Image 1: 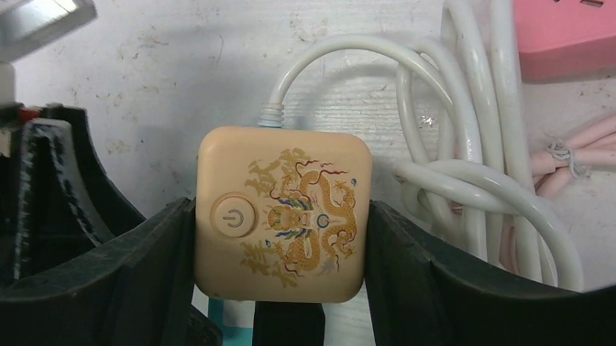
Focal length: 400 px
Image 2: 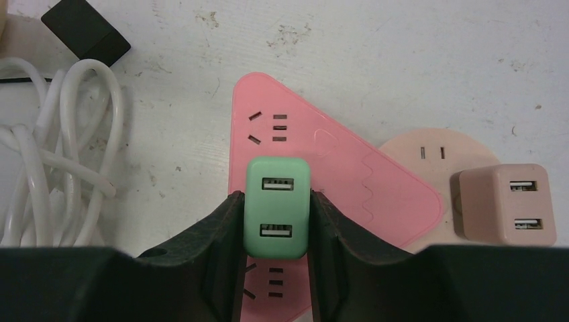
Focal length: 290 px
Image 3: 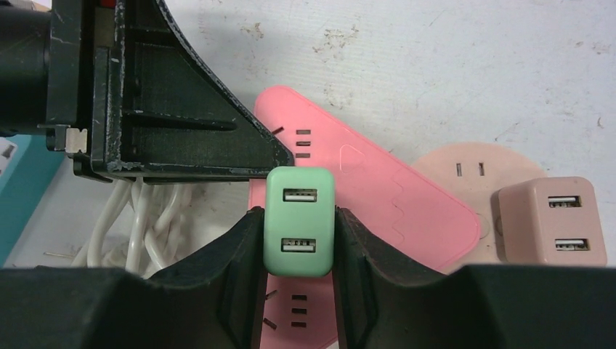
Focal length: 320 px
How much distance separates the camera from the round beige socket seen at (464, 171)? 18.5 centimetres
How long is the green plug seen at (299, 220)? 3.9 centimetres
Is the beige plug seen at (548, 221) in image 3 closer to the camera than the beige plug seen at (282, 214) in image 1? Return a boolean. false
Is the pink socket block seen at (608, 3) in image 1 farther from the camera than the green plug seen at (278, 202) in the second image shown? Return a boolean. true
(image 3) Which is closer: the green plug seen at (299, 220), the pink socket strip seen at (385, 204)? the green plug
